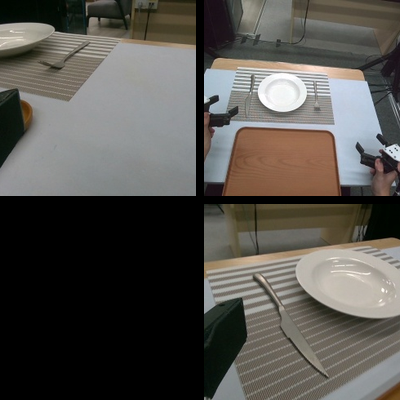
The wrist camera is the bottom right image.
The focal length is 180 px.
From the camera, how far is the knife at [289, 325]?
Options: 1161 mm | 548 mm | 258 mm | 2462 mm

258 mm

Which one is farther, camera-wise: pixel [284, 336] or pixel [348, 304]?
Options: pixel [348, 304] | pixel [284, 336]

pixel [348, 304]

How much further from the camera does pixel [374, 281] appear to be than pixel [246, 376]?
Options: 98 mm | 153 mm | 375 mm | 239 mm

153 mm

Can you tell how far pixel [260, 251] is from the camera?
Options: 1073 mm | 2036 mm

2036 mm

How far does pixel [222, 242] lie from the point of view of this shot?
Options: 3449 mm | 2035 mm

2035 mm

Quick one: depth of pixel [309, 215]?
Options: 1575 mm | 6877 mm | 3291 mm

1575 mm

